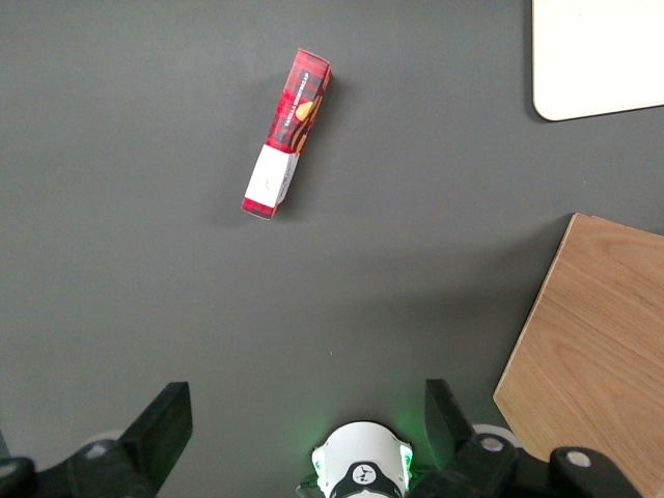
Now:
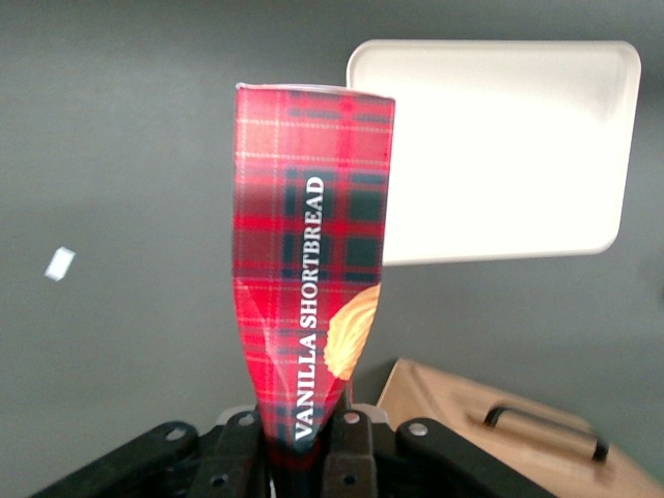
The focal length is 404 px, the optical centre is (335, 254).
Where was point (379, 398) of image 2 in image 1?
[559, 250]
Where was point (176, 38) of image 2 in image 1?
out of view
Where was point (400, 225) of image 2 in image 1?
[583, 79]
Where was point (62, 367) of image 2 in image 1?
[297, 231]
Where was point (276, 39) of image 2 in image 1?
out of view
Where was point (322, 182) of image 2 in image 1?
out of view
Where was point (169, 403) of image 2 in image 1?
[379, 259]
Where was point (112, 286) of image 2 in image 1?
[336, 158]
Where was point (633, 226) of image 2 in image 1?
out of view
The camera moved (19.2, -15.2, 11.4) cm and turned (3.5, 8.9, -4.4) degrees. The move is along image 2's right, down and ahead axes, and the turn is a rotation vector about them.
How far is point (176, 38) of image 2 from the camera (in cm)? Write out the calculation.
In image 1: out of view, so can't triangulate
Estimated depth ≈ 44.2 cm
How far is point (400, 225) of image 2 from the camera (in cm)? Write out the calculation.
In image 1: (583, 79)
Lens distortion: small
With the camera's turn undone = (583, 79) rotated by (-3.5, -8.9, 4.4) degrees = (510, 135)
Shift in x = 510 − 400 = 110 px
Pixels from centre = 510 − 335 = 175 px
Depth = (focal length × move right − pixels from centre × move ahead) / shift = (404 × 19.2 − 175 × 11.4) / 110 = (7756.8 − 1995) / 110 = 5761.8 / 110 = 52.4 cm
